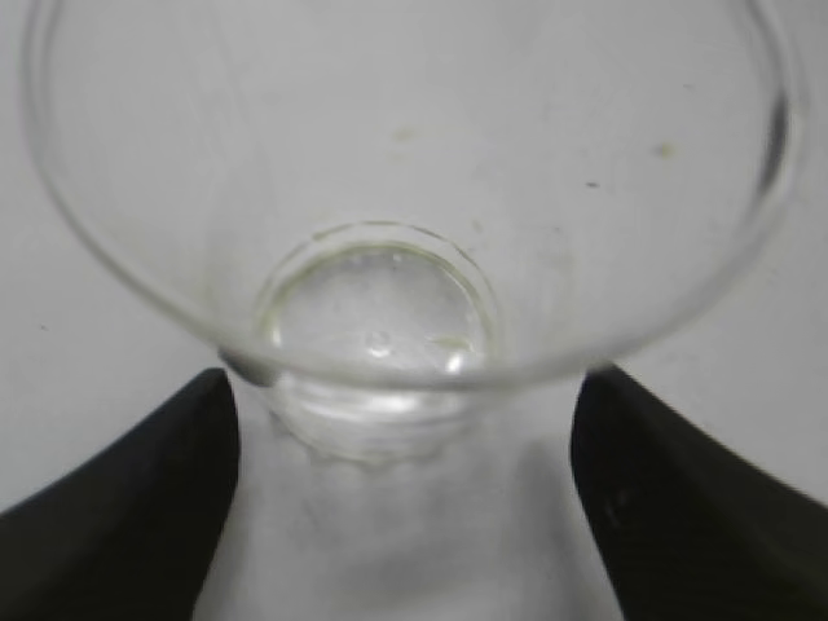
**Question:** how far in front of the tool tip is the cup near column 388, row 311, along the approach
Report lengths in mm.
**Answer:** Around 34 millimetres forward.

